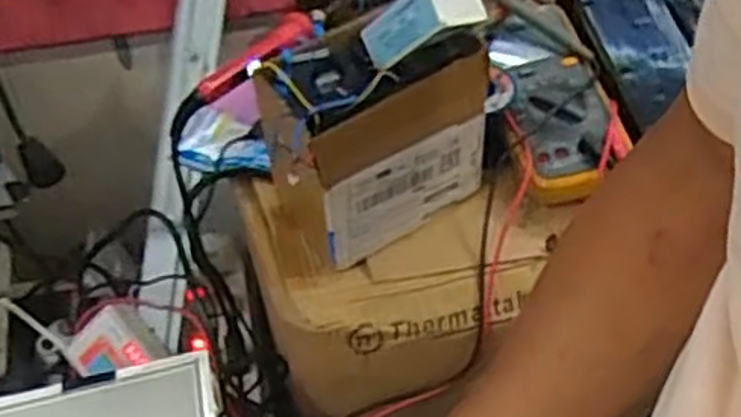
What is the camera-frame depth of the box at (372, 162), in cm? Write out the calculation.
Opposite edges: (351, 24), (351, 267)
Actual size across the view ~ 16.3 cm
Size in pixels = 267 - 24 = 243 px
Focal length ~ 920 px
Distance = focal length * actual size / size in pixels = 920 * 16.3 / 243 = 61.7 cm
